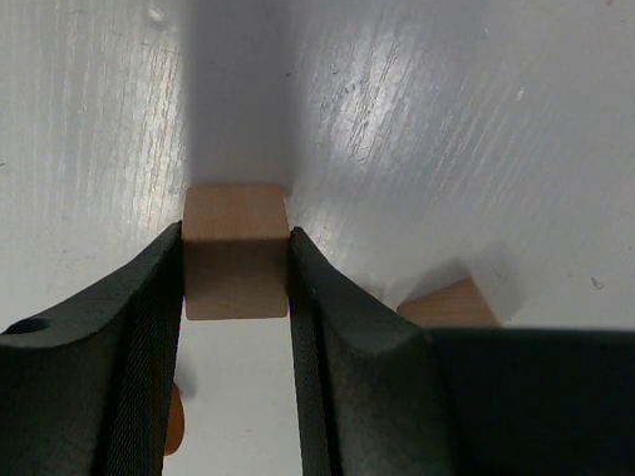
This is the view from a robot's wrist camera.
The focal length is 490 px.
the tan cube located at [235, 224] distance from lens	5.5 inches
